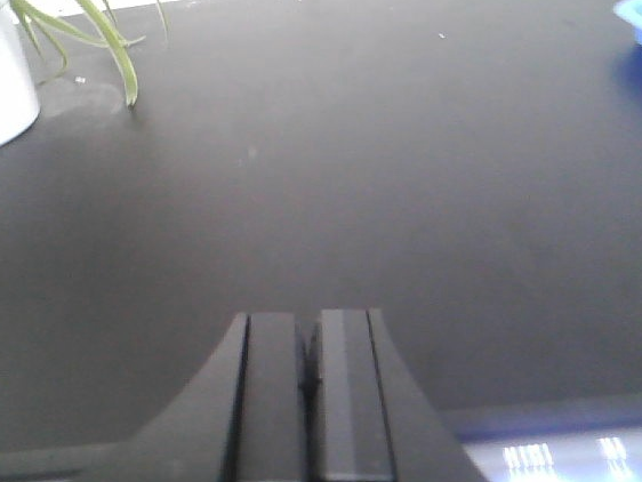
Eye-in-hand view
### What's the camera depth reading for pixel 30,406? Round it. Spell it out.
Eleven inches.

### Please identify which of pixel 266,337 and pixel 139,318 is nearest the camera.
Pixel 266,337.

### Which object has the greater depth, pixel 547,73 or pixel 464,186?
Pixel 547,73.

